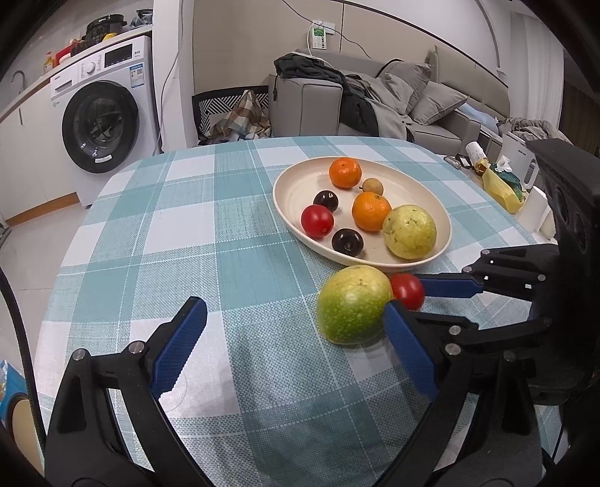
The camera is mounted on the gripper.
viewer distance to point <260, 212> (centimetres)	24.5
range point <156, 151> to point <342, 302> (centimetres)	117.7
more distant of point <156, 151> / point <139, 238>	point <156, 151>
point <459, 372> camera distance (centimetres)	4.8
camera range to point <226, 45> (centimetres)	108.1
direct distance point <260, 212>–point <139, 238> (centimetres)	13.5
